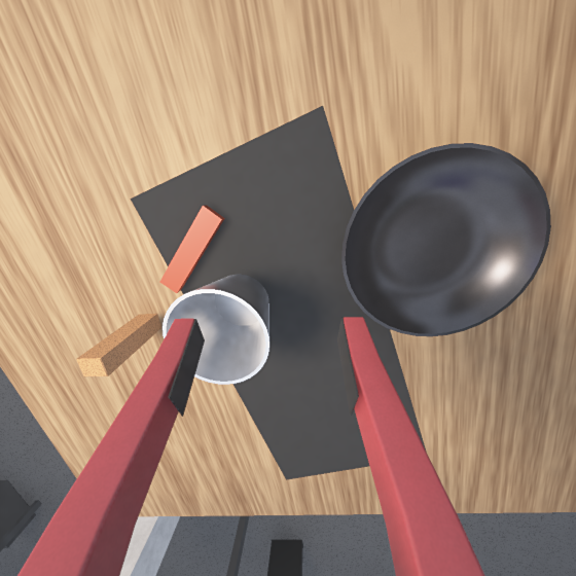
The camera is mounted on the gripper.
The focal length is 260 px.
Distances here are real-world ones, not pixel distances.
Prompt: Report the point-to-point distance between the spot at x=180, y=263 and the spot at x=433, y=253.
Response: around 25.2 centimeters

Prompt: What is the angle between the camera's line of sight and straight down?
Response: around 22°

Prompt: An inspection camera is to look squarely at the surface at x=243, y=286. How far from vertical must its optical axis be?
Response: around 80°

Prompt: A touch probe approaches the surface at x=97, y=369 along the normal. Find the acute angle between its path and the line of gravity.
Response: around 0°

